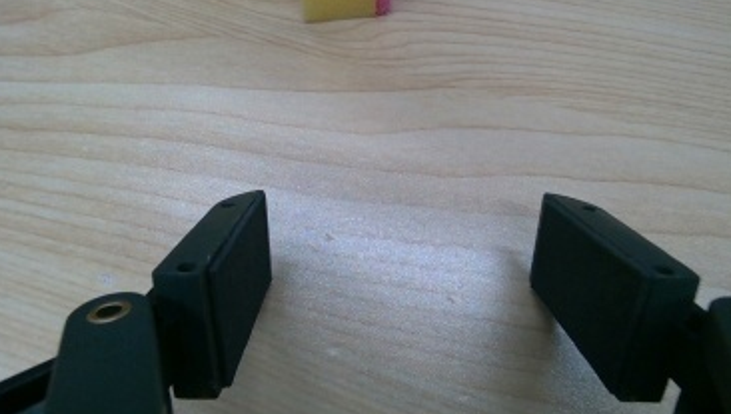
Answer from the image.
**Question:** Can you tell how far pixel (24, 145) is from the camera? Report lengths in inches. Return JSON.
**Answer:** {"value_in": 5.0}

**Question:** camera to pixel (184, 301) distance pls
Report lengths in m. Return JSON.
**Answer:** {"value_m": 0.065}

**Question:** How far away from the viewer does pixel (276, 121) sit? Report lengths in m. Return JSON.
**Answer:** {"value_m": 0.130}

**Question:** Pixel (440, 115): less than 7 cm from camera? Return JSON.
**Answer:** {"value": false}

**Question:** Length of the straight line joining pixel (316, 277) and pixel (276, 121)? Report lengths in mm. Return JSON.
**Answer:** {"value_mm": 51}

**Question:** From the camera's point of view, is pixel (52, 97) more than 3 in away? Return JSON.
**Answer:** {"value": true}

